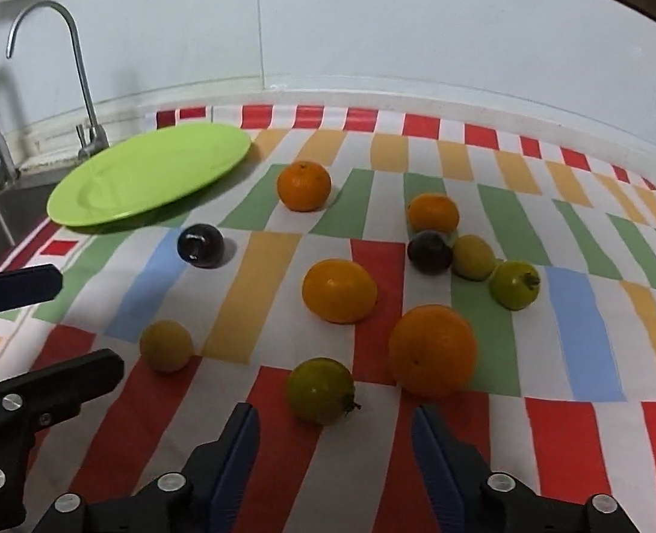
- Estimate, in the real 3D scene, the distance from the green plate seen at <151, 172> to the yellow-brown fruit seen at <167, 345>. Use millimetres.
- Approximately 254 millimetres.
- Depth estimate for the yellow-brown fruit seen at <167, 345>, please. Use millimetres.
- Approximately 160 millimetres.
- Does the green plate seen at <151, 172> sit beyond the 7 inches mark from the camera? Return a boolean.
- True
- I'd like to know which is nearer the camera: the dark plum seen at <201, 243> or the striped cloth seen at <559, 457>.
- The striped cloth.
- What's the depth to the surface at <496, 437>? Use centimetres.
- Approximately 13.9 centimetres.
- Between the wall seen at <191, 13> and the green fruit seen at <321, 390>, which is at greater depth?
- The wall.
